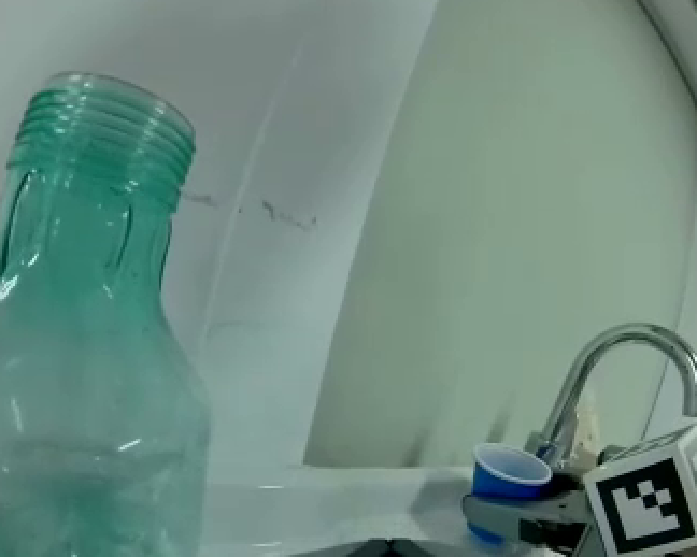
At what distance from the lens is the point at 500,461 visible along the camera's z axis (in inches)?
9.84

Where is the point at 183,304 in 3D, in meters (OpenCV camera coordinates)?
(-0.113, 0.013, 0.217)

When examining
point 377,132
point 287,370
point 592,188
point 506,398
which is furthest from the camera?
point 592,188

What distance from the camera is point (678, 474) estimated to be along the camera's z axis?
10.7 centimetres

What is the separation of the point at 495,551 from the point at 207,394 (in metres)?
0.287

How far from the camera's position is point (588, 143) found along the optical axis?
26.25 inches

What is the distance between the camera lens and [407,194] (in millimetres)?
467

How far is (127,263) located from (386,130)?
0.233 metres

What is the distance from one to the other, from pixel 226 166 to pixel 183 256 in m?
0.069

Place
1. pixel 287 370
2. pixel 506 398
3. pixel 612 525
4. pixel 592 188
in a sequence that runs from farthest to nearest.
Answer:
pixel 592 188, pixel 506 398, pixel 287 370, pixel 612 525

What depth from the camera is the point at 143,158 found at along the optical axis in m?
0.103

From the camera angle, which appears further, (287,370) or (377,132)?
(377,132)

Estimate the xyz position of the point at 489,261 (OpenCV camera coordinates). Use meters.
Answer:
(0.230, -0.037, 0.520)

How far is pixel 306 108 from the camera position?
0.253 meters

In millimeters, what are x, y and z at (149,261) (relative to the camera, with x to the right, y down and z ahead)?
(-71, -9, 112)

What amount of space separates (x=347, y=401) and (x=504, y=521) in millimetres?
260

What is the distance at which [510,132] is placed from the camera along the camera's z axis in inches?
21.97

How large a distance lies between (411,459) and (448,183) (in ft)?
1.412

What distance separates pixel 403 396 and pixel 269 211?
32.4 centimetres

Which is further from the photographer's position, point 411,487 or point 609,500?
point 411,487

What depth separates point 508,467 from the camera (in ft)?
0.807

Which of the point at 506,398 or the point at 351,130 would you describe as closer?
the point at 351,130

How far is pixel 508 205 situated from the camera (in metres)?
0.545
